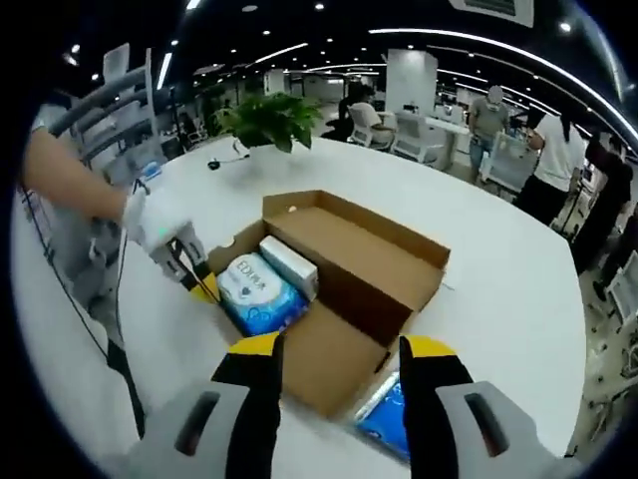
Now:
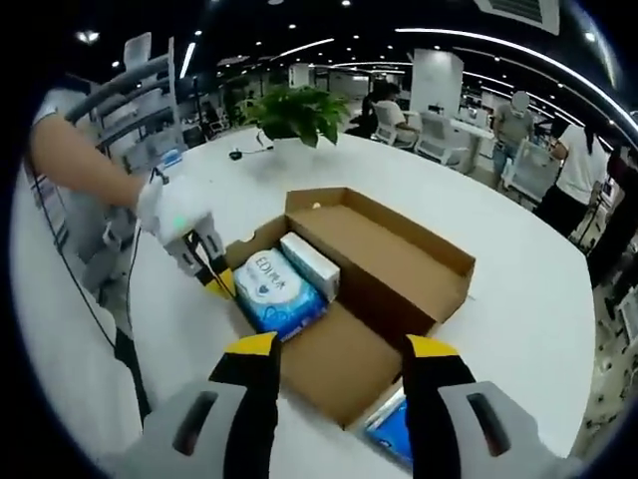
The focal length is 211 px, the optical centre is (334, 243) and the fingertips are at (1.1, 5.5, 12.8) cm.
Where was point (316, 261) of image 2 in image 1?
[294, 262]
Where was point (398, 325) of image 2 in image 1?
[376, 318]
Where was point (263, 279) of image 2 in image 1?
[245, 282]
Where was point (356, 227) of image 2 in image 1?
[331, 227]
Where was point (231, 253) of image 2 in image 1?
[213, 259]
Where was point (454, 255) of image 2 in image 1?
[429, 248]
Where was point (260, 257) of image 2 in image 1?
[241, 261]
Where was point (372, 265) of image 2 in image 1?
[348, 263]
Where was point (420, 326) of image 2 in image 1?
[398, 317]
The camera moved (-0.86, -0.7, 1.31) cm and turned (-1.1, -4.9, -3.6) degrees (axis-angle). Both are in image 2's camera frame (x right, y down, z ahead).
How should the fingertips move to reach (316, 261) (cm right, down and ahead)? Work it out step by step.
Match in image 1: (294, 262)
Lens distortion: small
Corrected for the turn = (294, 262) rotated by (1.1, 4.9, 3.6) degrees = (312, 256)
Parallax in y = 256 − 261 = -5 px, too small to triangulate
Estimated depth ≈ 30.3 cm
Right of the camera = (x − centre x) × depth / focal length = (316 − 334) × 30.3 / 211 = -2.6 cm
Down from the camera = (y − centre y) × depth / focal length = (261 − 243) × 30.3 / 211 = 2.6 cm
From the fingertips = (right, down, depth) − fingertips = (-2.6, 2.6, 30.3) − (1.1, 5.5, 12.8) = (-3.7, -2.9, 17.5) cm
Is that point where the fingertips would close? no
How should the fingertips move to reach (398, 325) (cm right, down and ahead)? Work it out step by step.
Match in image 1: (376, 318)
Lens distortion: small
Corrected for the turn = (376, 318) rotated by (1.1, 4.9, 3.6) degrees = (390, 318)
Parallax in x = 390 − 398 = -8 px, too small to triangulate
Estimated depth ≈ 25.1 cm
Right of the camera ≈ 8.3 cm
Down from the camera ≈ 10.7 cm
From the fingertips = (right, down, depth) − fingertips = (8.3, 10.7, 25.1) − (1.1, 5.5, 12.8) = (7.2, 5.2, 12.3) cm
Is that point where the fingertips would close? no
